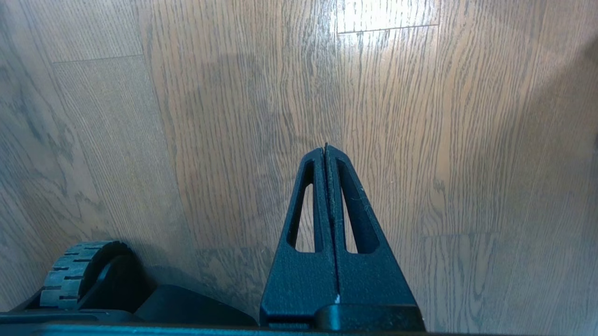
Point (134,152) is 0.0 cm above the floor.
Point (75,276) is 10.4 cm above the floor.
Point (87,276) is 9.7 cm above the floor.
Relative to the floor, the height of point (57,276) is 10.4 cm.
